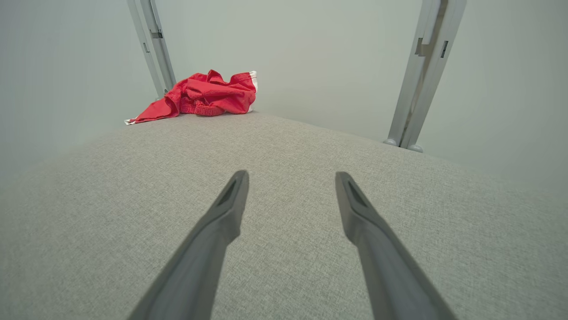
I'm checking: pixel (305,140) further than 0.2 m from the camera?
yes
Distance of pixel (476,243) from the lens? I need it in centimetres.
19.4 cm
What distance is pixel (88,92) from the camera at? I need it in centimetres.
73.8 cm
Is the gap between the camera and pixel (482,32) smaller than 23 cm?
no
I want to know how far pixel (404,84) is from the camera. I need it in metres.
0.549 m
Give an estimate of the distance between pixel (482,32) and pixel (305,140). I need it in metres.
0.436 m
